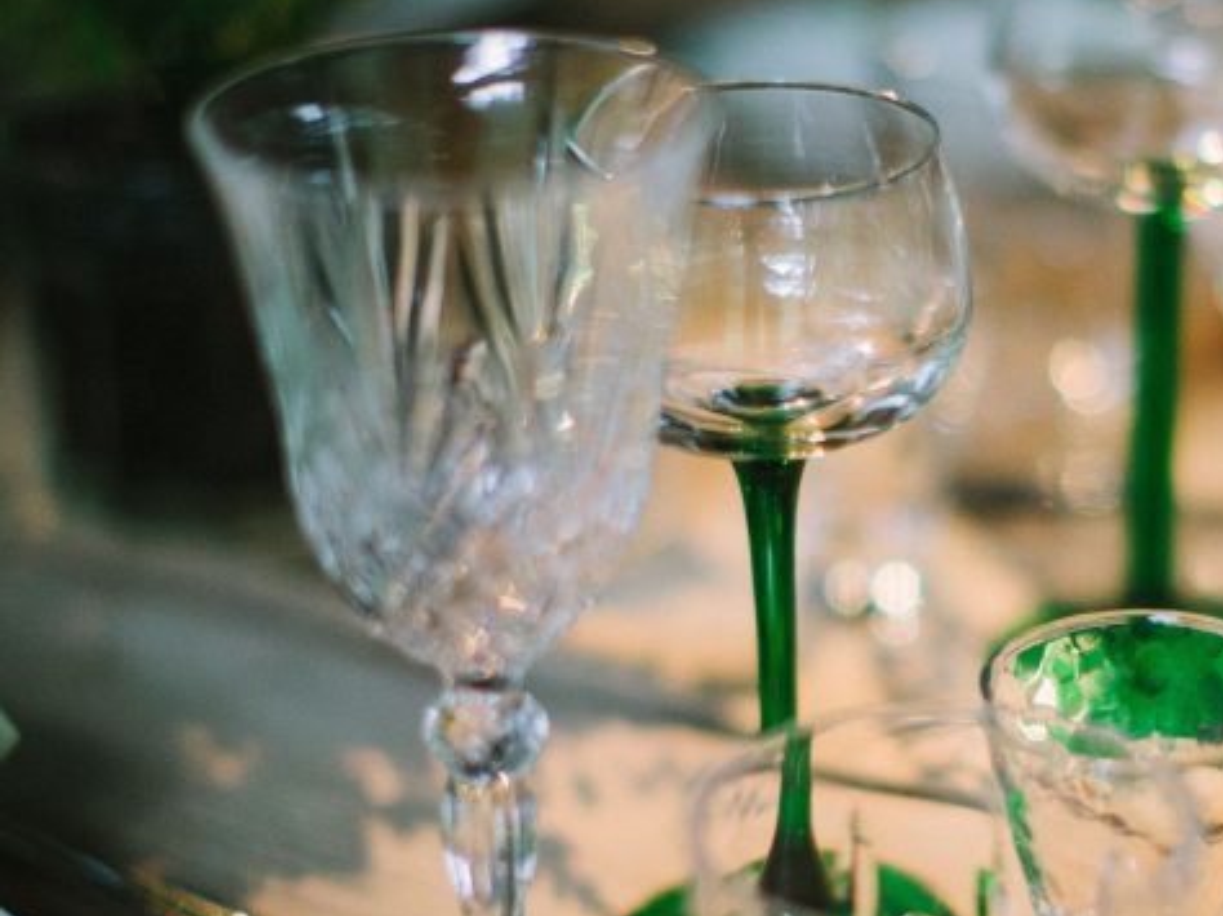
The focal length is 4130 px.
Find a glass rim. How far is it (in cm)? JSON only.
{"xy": [424, 45], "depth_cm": 70.9}
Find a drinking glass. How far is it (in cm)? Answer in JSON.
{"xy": [476, 530], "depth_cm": 64.2}
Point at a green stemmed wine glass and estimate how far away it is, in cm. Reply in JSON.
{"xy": [795, 390], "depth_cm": 70.1}
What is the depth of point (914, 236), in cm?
69.2
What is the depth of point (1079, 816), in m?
0.647
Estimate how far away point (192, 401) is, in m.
0.934
